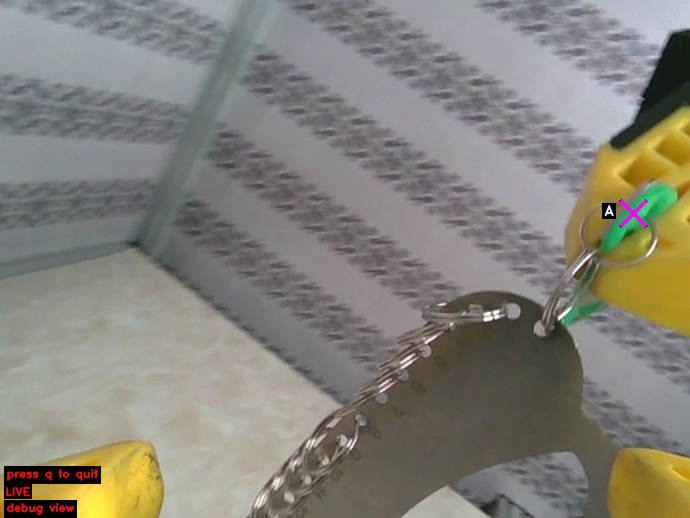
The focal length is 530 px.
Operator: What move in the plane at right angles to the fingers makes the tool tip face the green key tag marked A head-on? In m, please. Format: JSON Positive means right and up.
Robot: {"right_m": 0.062, "up_m": 0.029}
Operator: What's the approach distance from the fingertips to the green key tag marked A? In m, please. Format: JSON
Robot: {"result_m": 0.056}
